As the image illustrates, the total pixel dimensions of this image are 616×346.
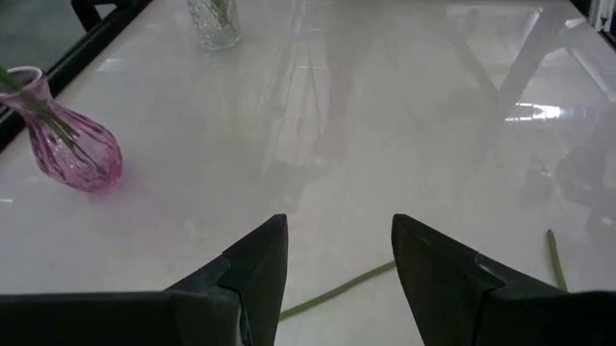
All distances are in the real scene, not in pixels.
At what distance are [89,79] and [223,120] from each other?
0.705 ft

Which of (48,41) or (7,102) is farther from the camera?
(48,41)

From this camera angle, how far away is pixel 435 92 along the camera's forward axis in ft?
1.234

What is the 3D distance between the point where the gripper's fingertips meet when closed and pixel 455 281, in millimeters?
48

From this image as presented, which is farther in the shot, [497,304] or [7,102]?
[7,102]

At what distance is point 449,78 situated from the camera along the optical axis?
0.393 m

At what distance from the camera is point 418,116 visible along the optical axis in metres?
0.351

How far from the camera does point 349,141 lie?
1.081 feet

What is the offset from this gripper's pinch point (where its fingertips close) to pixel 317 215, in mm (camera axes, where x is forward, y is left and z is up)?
(165, 5, -16)

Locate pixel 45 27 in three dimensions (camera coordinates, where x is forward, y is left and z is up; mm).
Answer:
(2275, 1957, 1097)

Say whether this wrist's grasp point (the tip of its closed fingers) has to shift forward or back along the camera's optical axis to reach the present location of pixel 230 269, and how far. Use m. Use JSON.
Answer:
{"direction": "back", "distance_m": 0.043}

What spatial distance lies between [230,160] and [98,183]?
11.9 centimetres

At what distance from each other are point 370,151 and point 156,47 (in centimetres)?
35.8

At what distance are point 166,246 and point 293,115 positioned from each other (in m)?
0.189

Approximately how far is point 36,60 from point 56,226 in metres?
2.462

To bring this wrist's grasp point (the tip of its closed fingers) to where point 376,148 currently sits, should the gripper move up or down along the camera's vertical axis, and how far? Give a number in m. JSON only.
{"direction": "up", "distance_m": 0.047}

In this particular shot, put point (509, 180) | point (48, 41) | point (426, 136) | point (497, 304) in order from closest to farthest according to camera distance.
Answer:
point (497, 304)
point (509, 180)
point (426, 136)
point (48, 41)

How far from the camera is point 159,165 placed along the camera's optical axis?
0.316 meters

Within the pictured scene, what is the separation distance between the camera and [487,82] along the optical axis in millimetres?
387

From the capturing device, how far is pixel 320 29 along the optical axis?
18.76 inches

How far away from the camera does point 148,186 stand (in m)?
0.300

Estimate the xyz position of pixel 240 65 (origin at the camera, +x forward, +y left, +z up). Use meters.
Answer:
(0.421, 0.096, 0.149)

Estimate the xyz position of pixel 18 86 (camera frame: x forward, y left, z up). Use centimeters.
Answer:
(22.5, 21.3, 6.5)

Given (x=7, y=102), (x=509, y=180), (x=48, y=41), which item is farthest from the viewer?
(x=48, y=41)

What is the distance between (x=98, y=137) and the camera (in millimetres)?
273

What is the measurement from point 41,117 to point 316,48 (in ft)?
1.076
